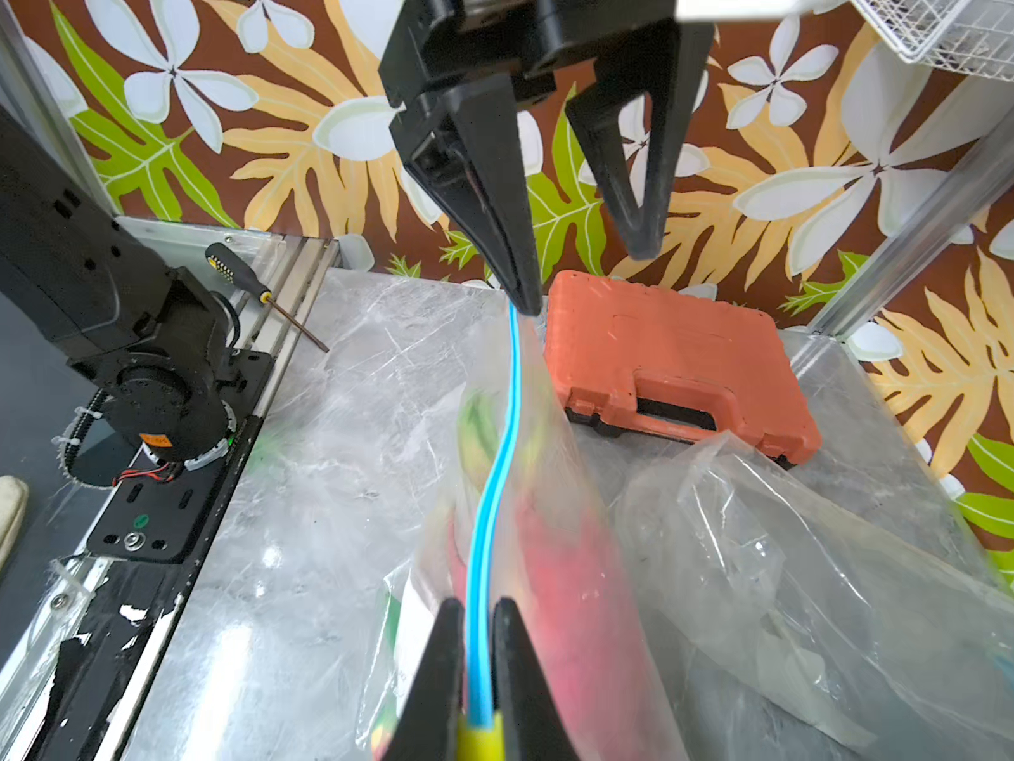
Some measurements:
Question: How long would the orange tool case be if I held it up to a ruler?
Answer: It's 26.6 cm long.

